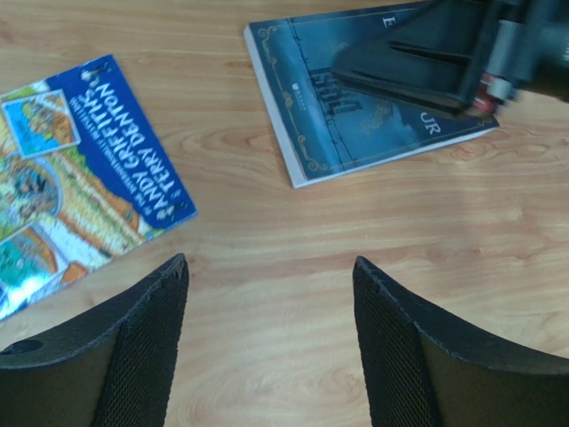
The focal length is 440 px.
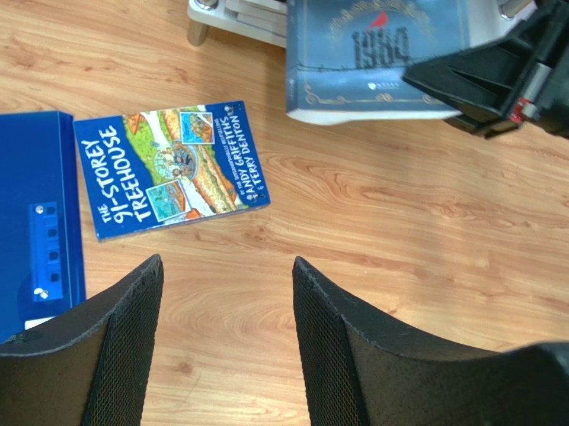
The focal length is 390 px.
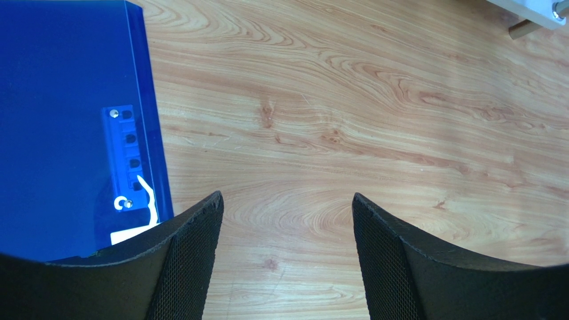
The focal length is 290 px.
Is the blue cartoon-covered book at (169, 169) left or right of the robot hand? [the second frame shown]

Left, as far as I can tell.

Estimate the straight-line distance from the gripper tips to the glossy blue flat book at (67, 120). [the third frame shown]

The glossy blue flat book at (67, 120) is 0.237 m away.

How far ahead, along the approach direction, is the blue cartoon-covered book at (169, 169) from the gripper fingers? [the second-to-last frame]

Around 0.232 m to go.

